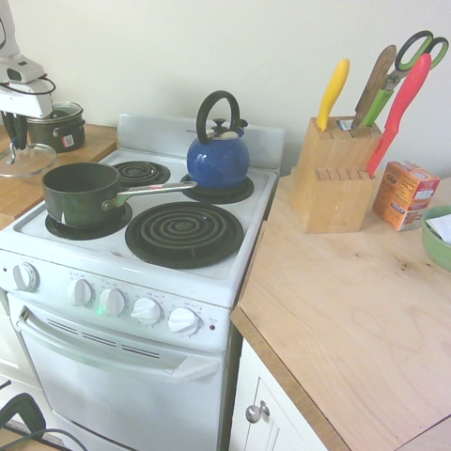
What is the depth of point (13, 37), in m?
0.741
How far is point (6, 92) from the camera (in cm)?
79.4
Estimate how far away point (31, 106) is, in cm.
78.9
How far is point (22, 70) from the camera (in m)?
0.741
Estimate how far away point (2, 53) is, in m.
0.729
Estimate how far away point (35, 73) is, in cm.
75.8
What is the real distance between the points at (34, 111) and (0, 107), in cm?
9.3
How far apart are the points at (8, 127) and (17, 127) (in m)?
0.026
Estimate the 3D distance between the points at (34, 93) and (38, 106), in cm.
2.8
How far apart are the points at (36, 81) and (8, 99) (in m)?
0.080
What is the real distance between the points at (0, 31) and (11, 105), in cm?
16.5
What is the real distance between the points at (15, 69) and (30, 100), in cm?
6.5
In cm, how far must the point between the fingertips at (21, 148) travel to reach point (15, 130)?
5.5
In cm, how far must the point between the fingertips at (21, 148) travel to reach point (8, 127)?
5.9
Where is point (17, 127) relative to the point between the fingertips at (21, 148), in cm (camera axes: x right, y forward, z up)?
1.3, -4.9, 4.0
